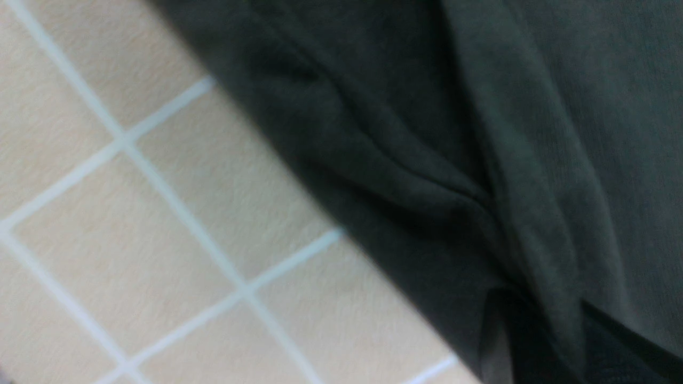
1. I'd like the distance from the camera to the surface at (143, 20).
4.5 inches.
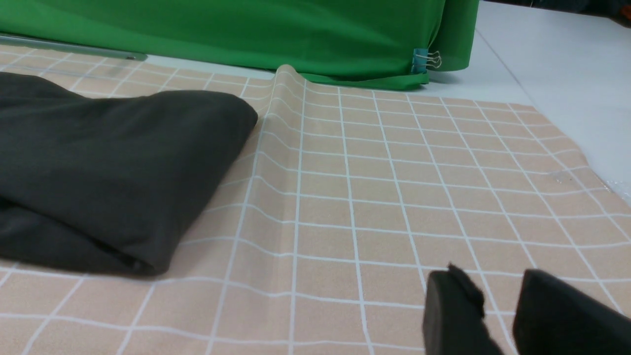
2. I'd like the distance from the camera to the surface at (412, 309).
11.5 inches.
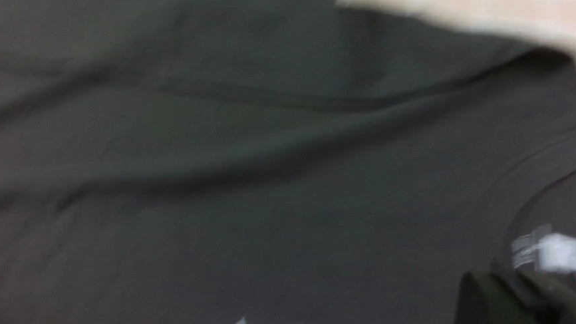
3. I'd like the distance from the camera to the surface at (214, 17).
18.2 inches.
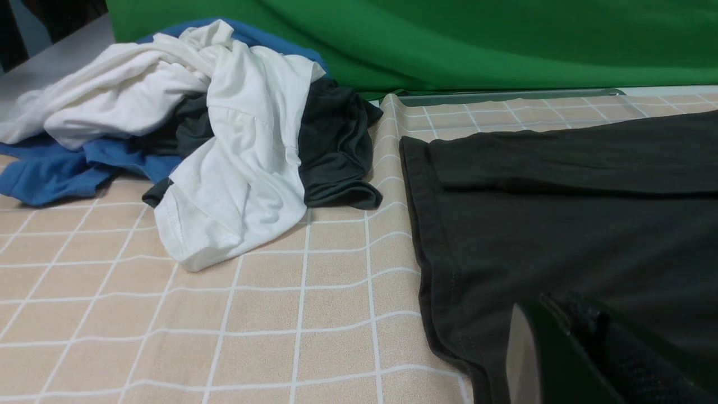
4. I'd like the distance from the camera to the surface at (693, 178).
15.7 inches.
